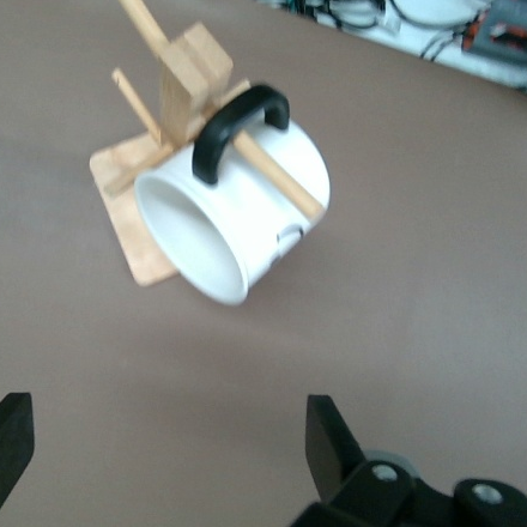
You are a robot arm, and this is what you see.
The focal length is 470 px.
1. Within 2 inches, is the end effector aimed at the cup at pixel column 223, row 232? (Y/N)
N
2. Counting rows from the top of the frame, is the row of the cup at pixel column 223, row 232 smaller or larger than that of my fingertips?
smaller
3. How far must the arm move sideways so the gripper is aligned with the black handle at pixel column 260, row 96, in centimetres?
4.0 right
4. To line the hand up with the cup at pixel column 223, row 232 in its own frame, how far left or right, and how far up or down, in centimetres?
2.3 right; 6.1 up
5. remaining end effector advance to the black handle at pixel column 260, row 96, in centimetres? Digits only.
7.6
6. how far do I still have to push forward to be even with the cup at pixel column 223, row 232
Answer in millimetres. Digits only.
84
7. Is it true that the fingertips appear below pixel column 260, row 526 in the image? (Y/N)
N
